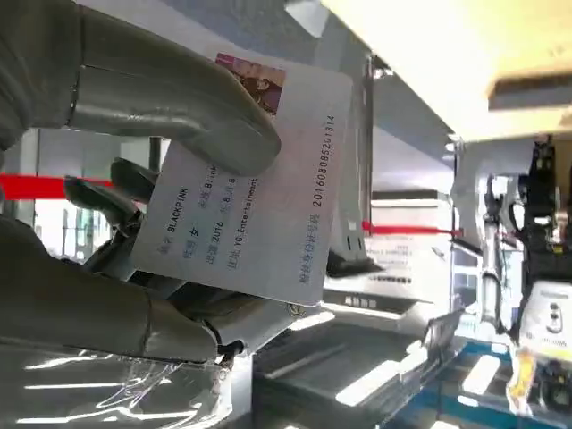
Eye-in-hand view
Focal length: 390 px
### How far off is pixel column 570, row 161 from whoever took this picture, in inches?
Looks like 82.2 inches.

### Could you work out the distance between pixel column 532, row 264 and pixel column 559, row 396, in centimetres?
My estimate is 70.6 centimetres.

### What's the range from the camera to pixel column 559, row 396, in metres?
Depth: 2.035 metres.

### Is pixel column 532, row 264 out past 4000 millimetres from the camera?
No

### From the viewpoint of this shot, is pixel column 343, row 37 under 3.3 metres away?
Yes

